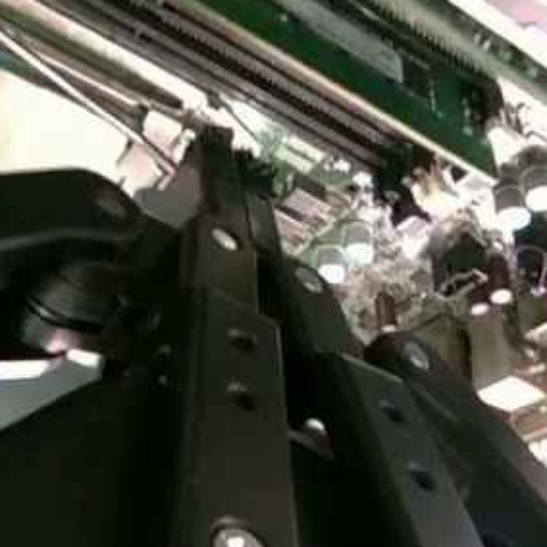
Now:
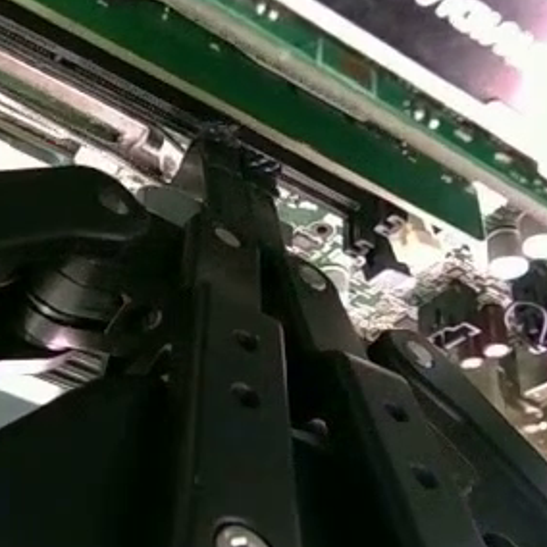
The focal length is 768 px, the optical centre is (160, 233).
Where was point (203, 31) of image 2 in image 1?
[276, 5]
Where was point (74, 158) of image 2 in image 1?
[140, 125]
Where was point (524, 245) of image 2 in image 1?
[528, 197]
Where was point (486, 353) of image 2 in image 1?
[492, 299]
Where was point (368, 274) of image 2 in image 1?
[395, 221]
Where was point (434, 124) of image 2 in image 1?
[486, 45]
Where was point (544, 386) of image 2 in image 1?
[542, 328]
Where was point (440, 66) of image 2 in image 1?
[493, 2]
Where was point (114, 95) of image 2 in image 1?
[182, 65]
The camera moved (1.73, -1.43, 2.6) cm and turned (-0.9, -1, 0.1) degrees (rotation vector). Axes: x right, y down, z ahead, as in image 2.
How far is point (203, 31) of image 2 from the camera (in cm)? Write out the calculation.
Same point in image 1: (276, 5)
Lens distortion: small
With the camera's turn undone = (276, 5) rotated by (0.9, 1, -0.1) degrees = (290, -9)
Disparity in x = 290 - 203 = 87 px
Pixels from centre = 290 - 160 = 130 px
Depth = (focal length * move right - pixels from centre * move ahead) / disparity = (768 * 1.73 - 130 * 2.6) / 87 = (1328.64 - 338) / 87 = 990.64 / 87 = 11.4 cm
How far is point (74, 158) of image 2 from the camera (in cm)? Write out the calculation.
Same point in image 1: (140, 125)
Lens distortion: small
With the camera's turn undone = (140, 125) rotated by (0.9, 1, -0.1) degrees = (153, 113)
Disparity in x = 153 - 74 = 79 px
Pixels from centre = 153 - 160 = -7 px
Depth = (focal length * move right - pixels from centre * move ahead) / disparity = (768 * 1.73 - (-7) * 2.6) / 79 = (1328.64 - (-18.2)) / 79 = 1346.84 / 79 = 17.0 cm
